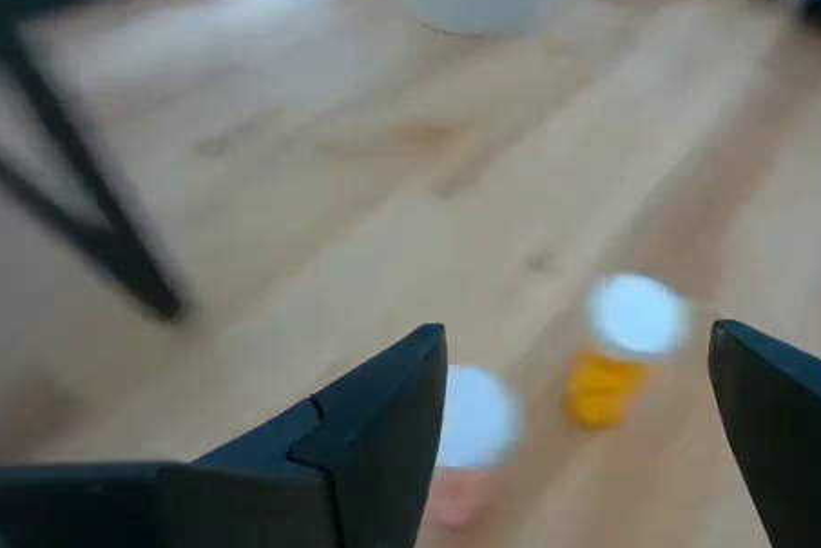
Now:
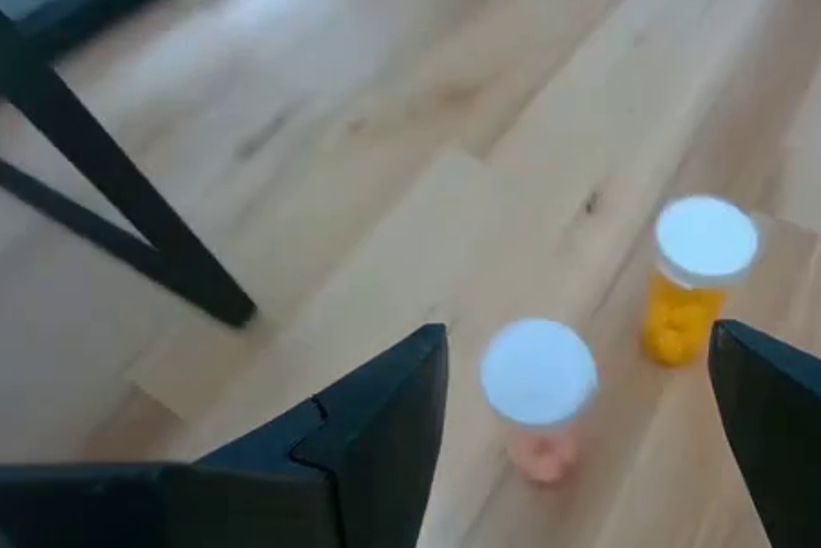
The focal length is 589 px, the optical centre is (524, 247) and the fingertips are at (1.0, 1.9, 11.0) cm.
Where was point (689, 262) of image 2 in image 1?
[617, 336]
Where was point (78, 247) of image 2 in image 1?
[11, 215]
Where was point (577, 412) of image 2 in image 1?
[494, 460]
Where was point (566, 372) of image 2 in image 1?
[488, 420]
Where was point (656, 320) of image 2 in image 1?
[581, 384]
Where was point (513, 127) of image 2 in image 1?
[478, 176]
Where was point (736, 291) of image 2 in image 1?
[658, 369]
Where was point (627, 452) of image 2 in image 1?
[537, 505]
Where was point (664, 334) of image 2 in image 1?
[586, 399]
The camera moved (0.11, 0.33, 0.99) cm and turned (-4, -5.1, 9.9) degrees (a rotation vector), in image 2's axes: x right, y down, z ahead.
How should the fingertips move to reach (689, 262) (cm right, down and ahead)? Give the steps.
Match in image 1: (617, 336)
Lens distortion: small, but the shift is too small to rely on once the turn is undone
Depth ~ 15.2 cm
Right of the camera = (x - centre x) * depth / focal length = (689 - 524) * 15.2 / 589 = 4.3 cm
Down from the camera = (y - centre y) * depth / focal length = (262 - 247) * 15.2 / 589 = 0.4 cm
From the fingertips = (right, down, depth) - fingertips = (4.3, 0.4, 15.2) - (1.0, 1.9, 11.0) = (3.3, -1.5, 4.2) cm
Between the fingers? no
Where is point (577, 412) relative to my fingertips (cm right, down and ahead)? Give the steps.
Match in image 1: (494, 460)
Lens distortion: small
Corrected for the turn = (494, 460) rotated by (4, 5.1, -9.9) degrees = (579, 413)
Shift in x = 579 - 577 = 2 px, too small to triangulate
Depth ~ 13.1 cm
Right of the camera = (x - centre x) * depth / focal length = (577 - 524) * 13.1 / 589 = 1.2 cm
Down from the camera = (y - centre y) * depth / focal length = (412 - 247) * 13.1 / 589 = 3.7 cm
From the fingertips = (right, down, depth) - fingertips = (1.2, 3.7, 13.1) - (1.0, 1.9, 11.0) = (0.2, 1.8, 2.1) cm
Between the fingers? no
